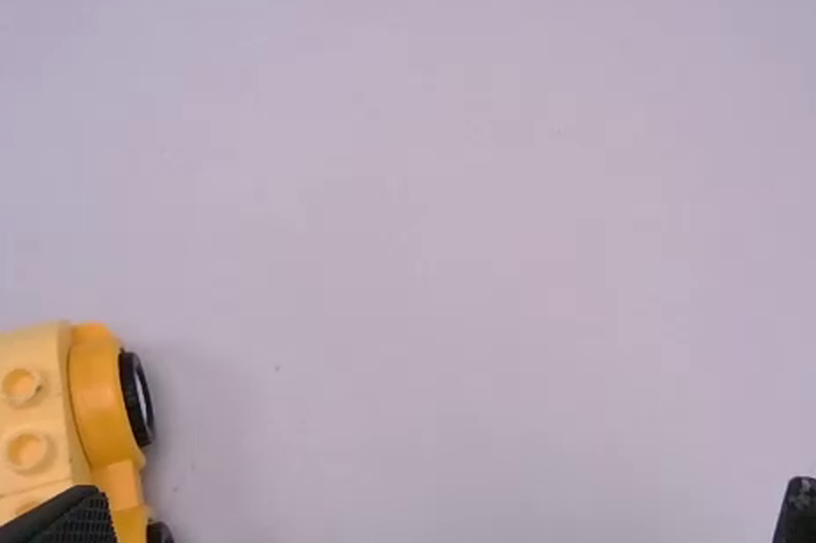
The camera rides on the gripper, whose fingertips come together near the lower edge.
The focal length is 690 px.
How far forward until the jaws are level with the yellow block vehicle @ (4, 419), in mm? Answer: The yellow block vehicle @ (4, 419): 57 mm.
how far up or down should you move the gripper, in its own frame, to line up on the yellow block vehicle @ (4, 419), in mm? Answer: Move the gripper 28 mm down.
